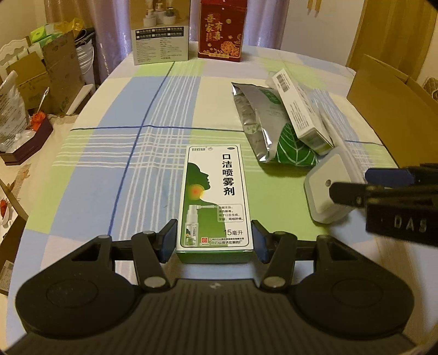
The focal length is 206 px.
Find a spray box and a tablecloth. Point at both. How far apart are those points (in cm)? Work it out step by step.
Spray box: at (215, 199), depth: about 15.8 cm
Tablecloth: at (131, 153), depth: about 24.0 cm
Difference across the image: about 11.5 cm
Depth difference = 24.0 - 15.8 = 8.2 cm
Straight-line distance = sqrt(difference across the image^2 + depth difference^2) = sqrt(11.5^2 + 8.2^2) = 14.1 cm
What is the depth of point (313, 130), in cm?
21.2
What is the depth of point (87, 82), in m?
1.12
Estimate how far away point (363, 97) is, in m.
0.34
